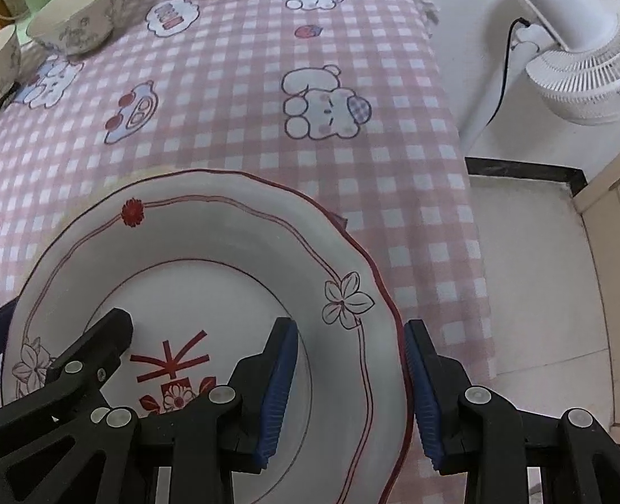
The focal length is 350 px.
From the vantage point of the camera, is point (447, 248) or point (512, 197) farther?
point (512, 197)

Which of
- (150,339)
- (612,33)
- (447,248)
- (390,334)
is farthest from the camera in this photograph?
(612,33)

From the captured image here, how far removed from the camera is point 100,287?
140mm

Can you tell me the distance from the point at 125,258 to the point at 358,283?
0.10 metres

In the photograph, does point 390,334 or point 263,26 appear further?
point 263,26

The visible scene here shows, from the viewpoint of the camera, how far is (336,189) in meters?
0.21

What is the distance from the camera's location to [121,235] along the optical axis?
0.461ft

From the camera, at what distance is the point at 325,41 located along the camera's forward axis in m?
0.27

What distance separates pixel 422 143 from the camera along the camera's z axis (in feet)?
0.73

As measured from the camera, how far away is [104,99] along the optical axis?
256 mm

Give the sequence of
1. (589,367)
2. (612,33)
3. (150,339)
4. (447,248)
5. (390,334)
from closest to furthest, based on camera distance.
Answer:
(390,334) → (150,339) → (447,248) → (612,33) → (589,367)

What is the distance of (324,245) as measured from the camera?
0.407 feet

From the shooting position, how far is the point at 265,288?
13.9cm

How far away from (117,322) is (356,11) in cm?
33.3

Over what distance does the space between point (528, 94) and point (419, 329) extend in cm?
86.1

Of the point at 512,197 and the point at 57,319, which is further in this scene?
the point at 512,197

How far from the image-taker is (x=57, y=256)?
12.9 centimetres

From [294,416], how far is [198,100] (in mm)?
233

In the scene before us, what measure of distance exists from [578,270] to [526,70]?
2.704ft

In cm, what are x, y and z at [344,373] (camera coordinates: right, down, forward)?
(1.1, 4.1, 11.2)

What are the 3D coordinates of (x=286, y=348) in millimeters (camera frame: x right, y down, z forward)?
(-7, 29, 104)

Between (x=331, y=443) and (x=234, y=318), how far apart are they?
6.1 cm

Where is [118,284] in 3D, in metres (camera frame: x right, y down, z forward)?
(-0.089, 0.016, 0.144)
